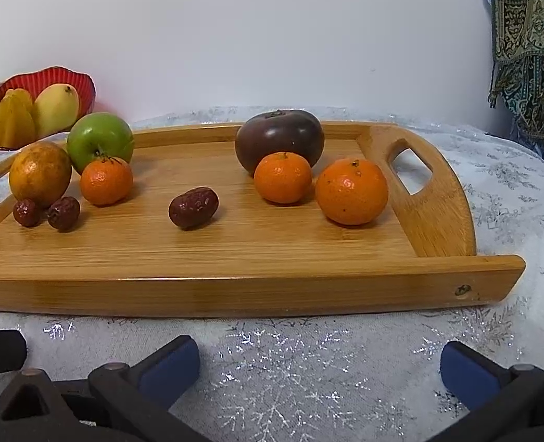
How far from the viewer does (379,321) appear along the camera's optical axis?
0.543 feet

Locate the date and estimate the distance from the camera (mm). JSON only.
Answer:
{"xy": [193, 208], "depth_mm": 226}

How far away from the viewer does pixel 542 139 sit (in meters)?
0.522

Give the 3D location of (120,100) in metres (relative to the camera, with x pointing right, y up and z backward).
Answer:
(-0.290, 0.230, -0.673)

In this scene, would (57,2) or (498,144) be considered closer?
(498,144)

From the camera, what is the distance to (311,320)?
0.168 metres

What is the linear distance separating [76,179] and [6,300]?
17.3 centimetres

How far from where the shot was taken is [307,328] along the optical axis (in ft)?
0.540

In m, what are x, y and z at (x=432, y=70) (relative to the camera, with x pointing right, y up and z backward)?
(0.291, 0.289, -0.646)

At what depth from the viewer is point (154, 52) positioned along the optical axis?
2.088 ft

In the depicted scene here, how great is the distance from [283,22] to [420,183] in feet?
1.562

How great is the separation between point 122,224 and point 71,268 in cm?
8.2

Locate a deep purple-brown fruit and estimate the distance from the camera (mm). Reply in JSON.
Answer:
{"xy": [279, 139], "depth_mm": 269}

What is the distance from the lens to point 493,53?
2.035 feet

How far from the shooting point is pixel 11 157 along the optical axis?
0.310 m

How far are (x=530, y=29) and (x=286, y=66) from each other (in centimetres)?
43.4

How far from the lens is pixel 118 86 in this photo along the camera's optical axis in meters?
0.661

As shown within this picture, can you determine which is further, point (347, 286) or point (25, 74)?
point (25, 74)

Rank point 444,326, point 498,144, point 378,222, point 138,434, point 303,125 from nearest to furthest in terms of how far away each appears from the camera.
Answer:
point 138,434 < point 444,326 < point 378,222 < point 303,125 < point 498,144
